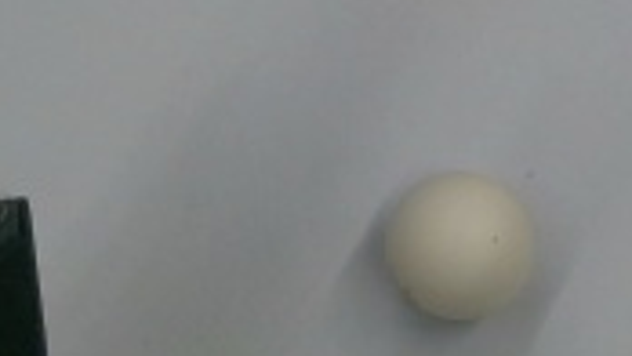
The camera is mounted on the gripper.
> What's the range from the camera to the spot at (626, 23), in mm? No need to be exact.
259mm.
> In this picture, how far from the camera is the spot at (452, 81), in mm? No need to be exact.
263mm.
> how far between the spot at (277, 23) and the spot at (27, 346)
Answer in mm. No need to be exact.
214mm.
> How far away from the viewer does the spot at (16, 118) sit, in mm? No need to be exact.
290mm.
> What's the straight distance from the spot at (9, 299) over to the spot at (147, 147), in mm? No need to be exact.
196mm.
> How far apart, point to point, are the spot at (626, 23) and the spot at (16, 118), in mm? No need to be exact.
216mm.
